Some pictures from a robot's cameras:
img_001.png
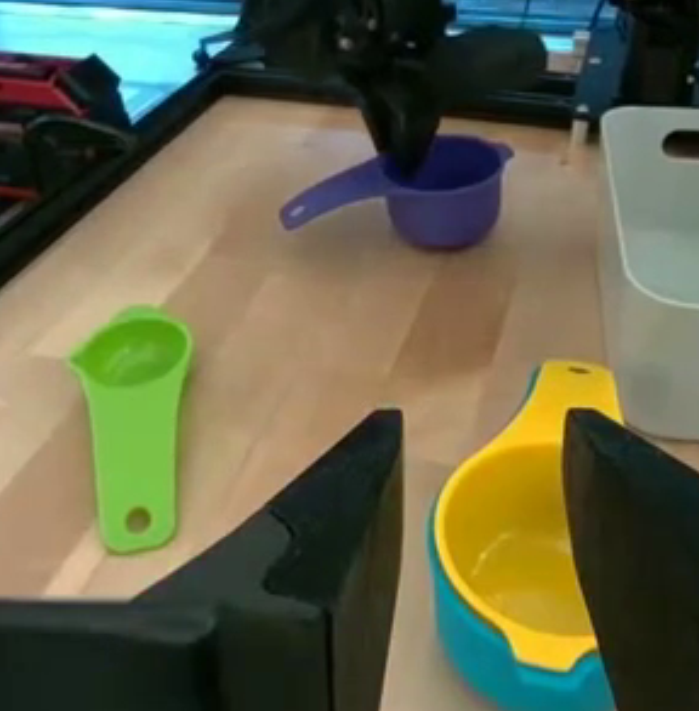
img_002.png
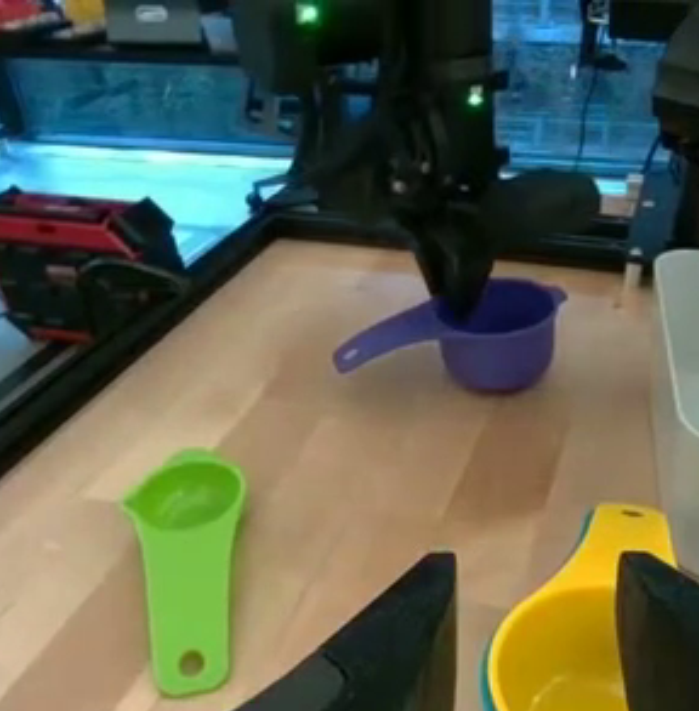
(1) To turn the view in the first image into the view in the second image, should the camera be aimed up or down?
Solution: up
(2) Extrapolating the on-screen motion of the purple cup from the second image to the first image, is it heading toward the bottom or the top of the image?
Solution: the top
